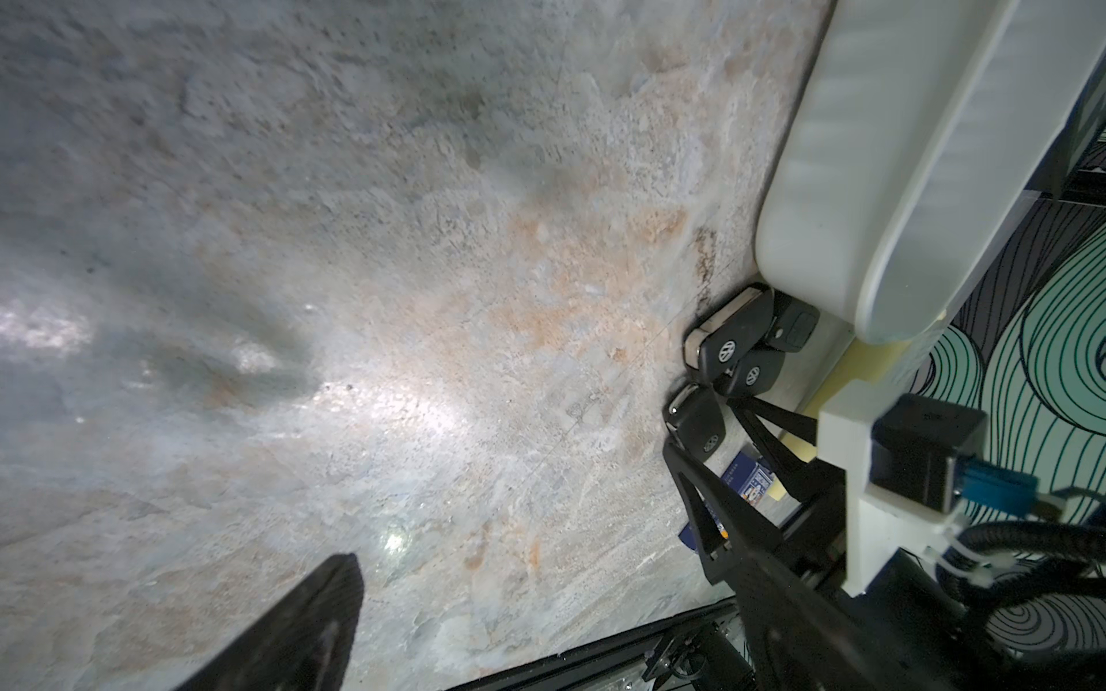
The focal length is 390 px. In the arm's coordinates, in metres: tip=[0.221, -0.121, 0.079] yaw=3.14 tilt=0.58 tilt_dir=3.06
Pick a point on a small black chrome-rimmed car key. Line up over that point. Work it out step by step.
Small black chrome-rimmed car key: pixel (693, 413)
Where the gripper would land: (443, 410)
Error right in the image ≈ 0.143 m
Error up in the image ≈ -0.055 m
Image right, in the arm's axes = (cos(yaw), sin(yaw)) = (cos(3.14), sin(3.14)) = (-1.000, 0.002)
Image up, in the arm's axes = (-sin(yaw), cos(yaw)) = (-0.002, -1.000)
Move = error right · image right + error up · image up = 0.143 · (-1.000, 0.002) + (-0.055) · (-0.002, -1.000) = (-0.143, 0.055) m
Goal = tip + move = (0.221, -0.121) + (-0.143, 0.055) = (0.078, -0.066) m
Distance to move = √((-0.143)² + 0.055²) = 0.153 m
Lined up already (within 0.02 m)? 0.153 ≥ 0.02, so no
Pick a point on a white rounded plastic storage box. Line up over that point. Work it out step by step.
White rounded plastic storage box: pixel (946, 84)
Where the gripper would land: (443, 410)
Error right in the image ≈ 0.169 m
Error up in the image ≈ 0.099 m
Image right, in the arm's axes = (cos(yaw), sin(yaw)) = (cos(3.14), sin(3.14)) = (-1.000, 0.002)
Image up, in the arm's axes = (-sin(yaw), cos(yaw)) = (-0.002, -1.000)
Move = error right · image right + error up · image up = 0.169 · (-1.000, 0.002) + 0.099 · (-0.002, -1.000) = (-0.169, -0.099) m
Goal = tip + move = (0.221, -0.121) + (-0.169, -0.099) = (0.052, -0.220) m
Distance to move = √((-0.169)² + (-0.099)²) = 0.196 m
Lined up already (within 0.02 m)? 0.196 ≥ 0.02, so no
